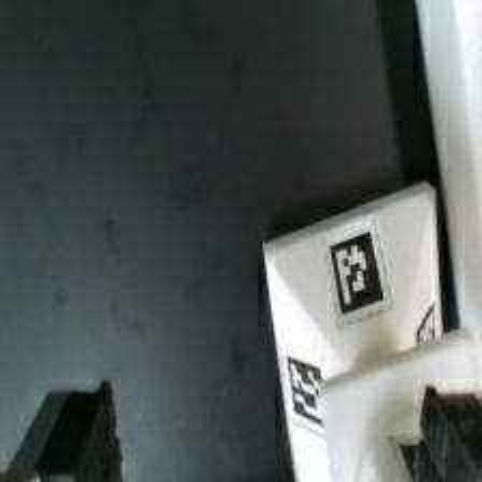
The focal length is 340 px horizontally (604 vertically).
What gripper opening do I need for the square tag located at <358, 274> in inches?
~1.0 inches

